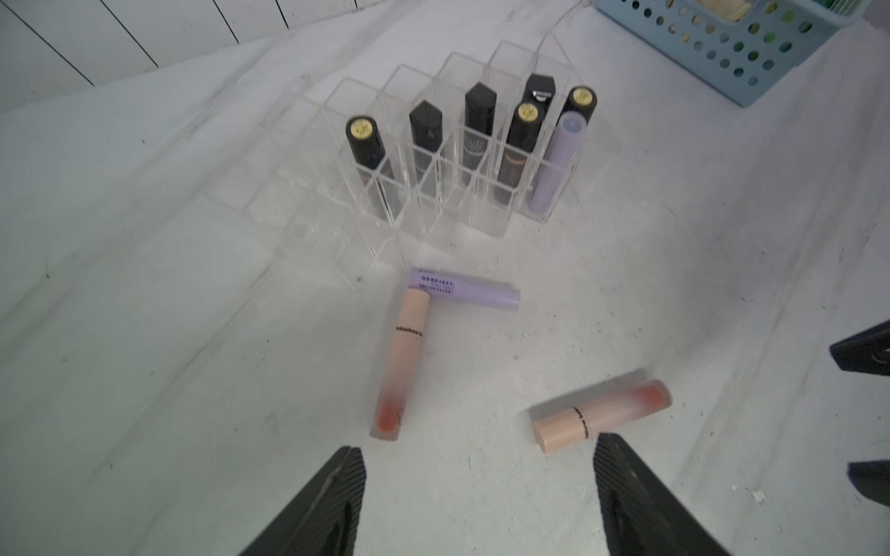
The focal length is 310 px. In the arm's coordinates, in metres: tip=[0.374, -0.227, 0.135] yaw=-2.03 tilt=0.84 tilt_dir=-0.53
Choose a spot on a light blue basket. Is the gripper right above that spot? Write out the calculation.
Light blue basket: at (743, 54)
Where the gripper would land: (448, 430)
Gap right in the image ~ 0.255 m
Gap up in the image ~ 0.282 m
Image right, in the arm's axes = (cos(yaw), sin(yaw)) = (cos(-2.03), sin(-2.03)) = (-0.443, -0.896)
Image up, in the arm's axes = (-sin(yaw), cos(yaw)) = (0.896, -0.443)
Move = gap right * image right + gap up * image up = 0.255 * (-0.443, -0.896) + 0.282 * (0.896, -0.443) = (0.140, -0.353) m
New position = tip + move = (0.374, -0.227) + (0.140, -0.353) = (0.514, -0.580) m
Distance to move = sqrt(0.140**2 + (-0.353)**2) = 0.380 m
Lined up (within 0.02 m)? 0.380 >= 0.02, so no
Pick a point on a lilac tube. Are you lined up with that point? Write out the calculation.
Lilac tube: at (443, 284)
Where the gripper would land: (448, 430)
Gap right in the image ~ -0.005 m
Gap up in the image ~ 0.089 m
Image right, in the arm's axes = (cos(yaw), sin(yaw)) = (cos(-2.03), sin(-2.03)) = (-0.443, -0.896)
Image up, in the arm's axes = (-sin(yaw), cos(yaw)) = (0.896, -0.443)
Move = gap right * image right + gap up * image up = -0.005 * (-0.443, -0.896) + 0.089 * (0.896, -0.443) = (0.082, -0.035) m
New position = tip + move = (0.374, -0.227) + (0.082, -0.035) = (0.456, -0.262) m
Distance to move = sqrt(0.082**2 + (-0.035)**2) = 0.089 m
Lined up (within 0.02 m)? 0.089 >= 0.02, so no
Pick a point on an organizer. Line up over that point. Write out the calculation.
Organizer: at (298, 186)
Where the gripper would land: (448, 430)
Gap right in the image ~ -0.122 m
Gap up in the image ~ 0.167 m
Image right, in the arm's axes = (cos(yaw), sin(yaw)) = (cos(-2.03), sin(-2.03)) = (-0.443, -0.896)
Image up, in the arm's axes = (-sin(yaw), cos(yaw)) = (0.896, -0.443)
Move = gap right * image right + gap up * image up = -0.122 * (-0.443, -0.896) + 0.167 * (0.896, -0.443) = (0.204, 0.035) m
New position = tip + move = (0.374, -0.227) + (0.204, 0.035) = (0.578, -0.192) m
Distance to move = sqrt(0.204**2 + 0.035**2) = 0.207 m
Already lined up (within 0.02 m)? 0.207 >= 0.02, so no
